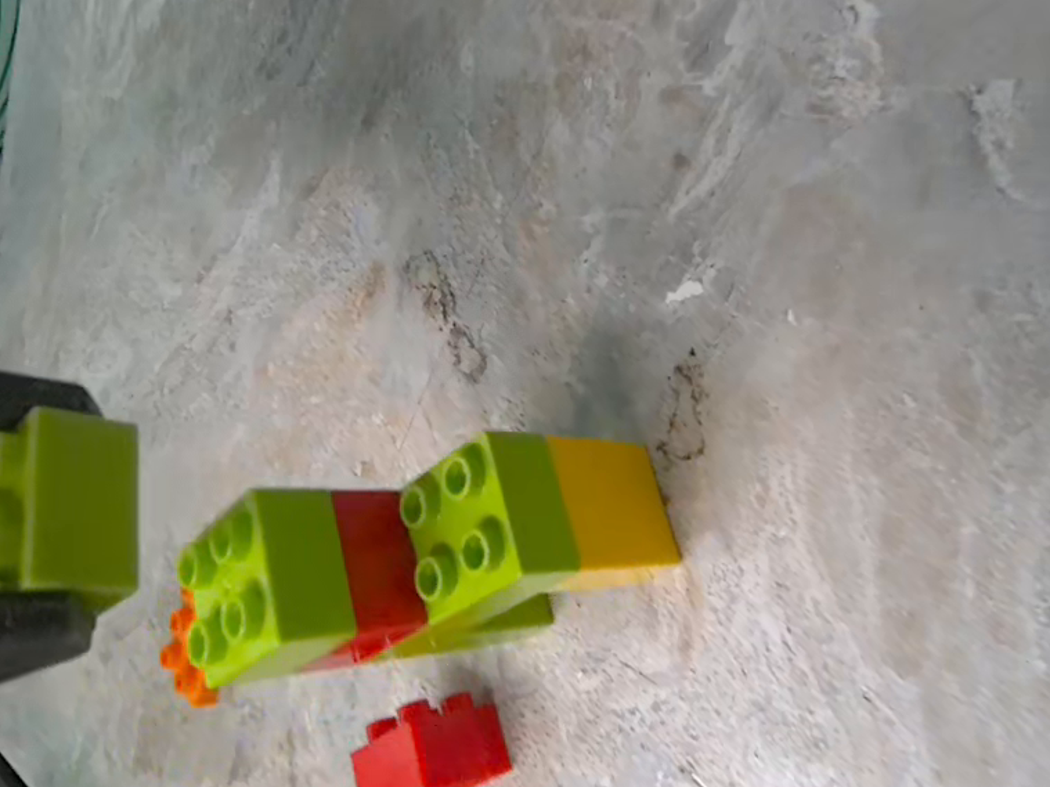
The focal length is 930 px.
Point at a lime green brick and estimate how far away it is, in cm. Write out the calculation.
Location: (50, 493)
Endpoints: (37, 589), (52, 410)
Size in pixels = sqrt((52 - 37)^2 + (589 - 410)^2) = 180 px
Real size: about 3.3 cm
Distance from the camera = focal length * real size / size in pixels = 930 * 3.3 / 180 = 17.1 cm
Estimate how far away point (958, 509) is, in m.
0.190
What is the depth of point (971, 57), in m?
0.194
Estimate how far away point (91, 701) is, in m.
0.470
